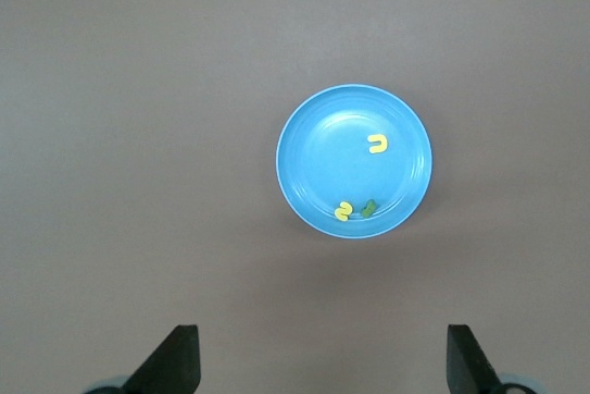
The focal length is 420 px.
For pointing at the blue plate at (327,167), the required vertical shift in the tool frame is up.
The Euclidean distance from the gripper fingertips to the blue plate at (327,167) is 39.8 centimeters.
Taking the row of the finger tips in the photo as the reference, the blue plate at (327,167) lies above it.
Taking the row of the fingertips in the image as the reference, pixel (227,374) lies below it.
